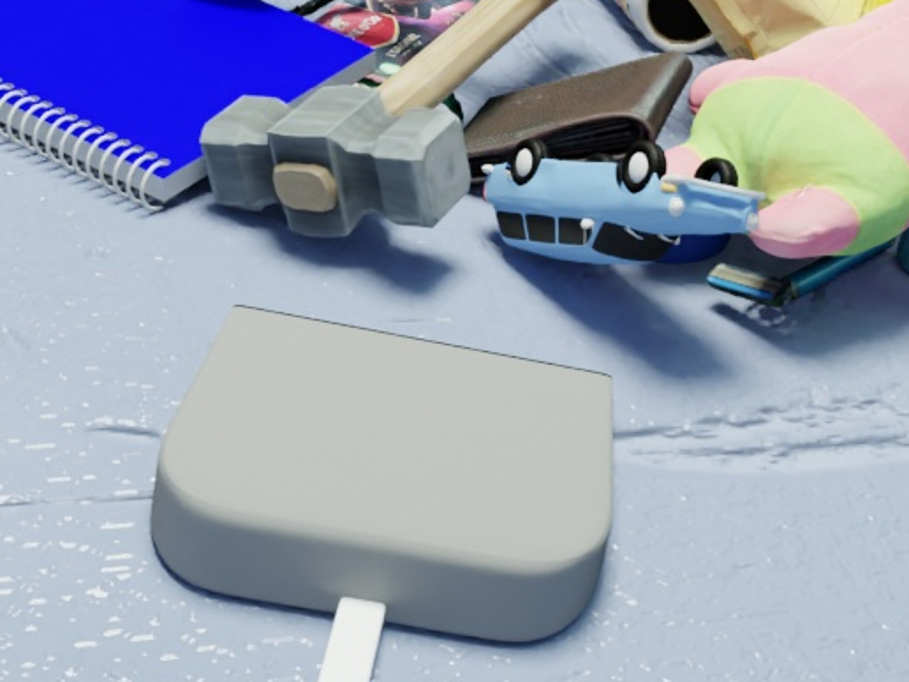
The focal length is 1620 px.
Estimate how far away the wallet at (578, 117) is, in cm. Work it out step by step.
Edge pixels: (465, 124), (670, 114)
Actual size parallel to the image plane ≈ 10.7 cm
Size in pixels = √((670 - 465)² + (124 - 114)²) = 205 px
Depth = focal length × actual size / size in pixels = 1620 × 10.7 / 205 = 84.6 cm
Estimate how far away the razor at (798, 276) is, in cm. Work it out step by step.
Edge pixels: (706, 280), (888, 244)
Actual size parallel to the image plane ≈ 9.4 cm
Size in pixels = √((888 - 706)² + (280 - 244)²) = 186 px
Depth = focal length × actual size / size in pixels = 1620 × 9.4 / 186 = 81.9 cm
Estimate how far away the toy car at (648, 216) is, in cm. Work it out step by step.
Edge pixels: (482, 194), (751, 230)
Actual size parallel to the image plane ≈ 12.4 cm
Size in pixels = √((751 - 482)² + (230 - 194)²) = 271 px
Depth = focal length × actual size / size in pixels = 1620 × 12.4 / 271 = 74.1 cm
